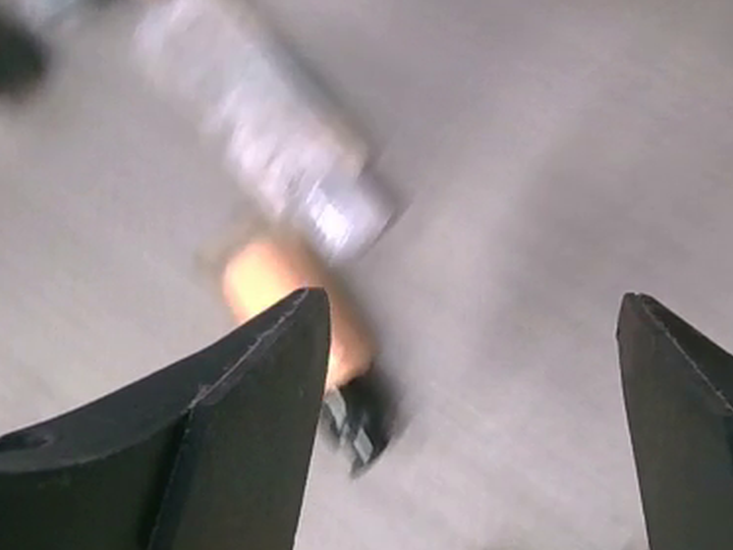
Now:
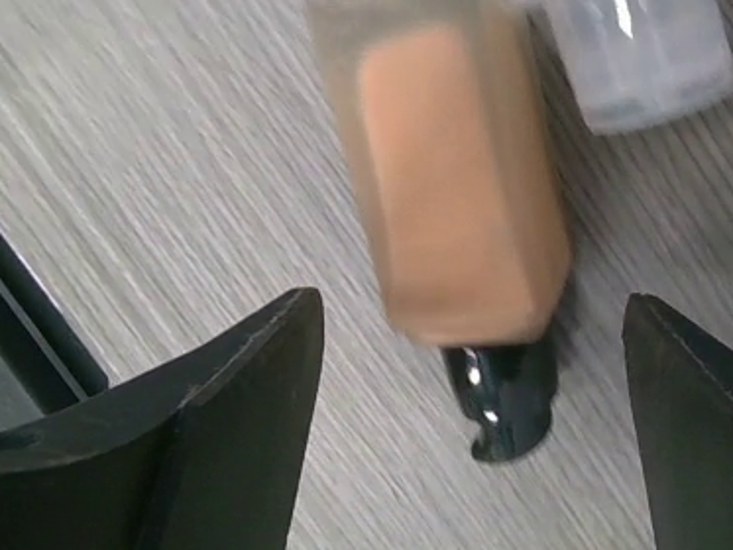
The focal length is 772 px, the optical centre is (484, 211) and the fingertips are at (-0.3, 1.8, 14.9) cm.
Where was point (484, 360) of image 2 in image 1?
[340, 395]
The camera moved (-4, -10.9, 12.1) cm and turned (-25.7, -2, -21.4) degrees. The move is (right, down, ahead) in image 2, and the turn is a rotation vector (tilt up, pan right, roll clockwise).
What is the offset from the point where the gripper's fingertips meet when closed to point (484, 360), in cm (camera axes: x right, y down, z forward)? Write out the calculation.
Match in image 1: (340, 395)
Lens distortion: small
With the camera's turn undone = (340, 395) rotated by (25.7, 2, 21.4) degrees = (374, -10)
Disparity in y = -10 - 360 = -370 px
Pixels from centre = -10 - 211 = -221 px
Depth = (focal length · move down - pixels from centre · move ahead) / disparity = (772 · (-10.9) - (-221) · 12.1) / (-370) = (-8414.8 - (-2674.1)) / (-370) = -5740.7 / (-370) = 15.5 cm
Right of the camera = (x - centre x) · depth / focal length = (484 - 484) · 15.5 / 772 = 0.0 cm
Down from the camera = (y - centre y) · depth / focal length = (360 - 211) · 15.5 / 772 = 3.0 cm
Offset = (right, down, depth) - fingertips = (0.0, 3.0, 15.5) - (-0.3, 1.8, 14.9) = (0.3, 1.2, 0.6) cm
Between the fingers? maybe
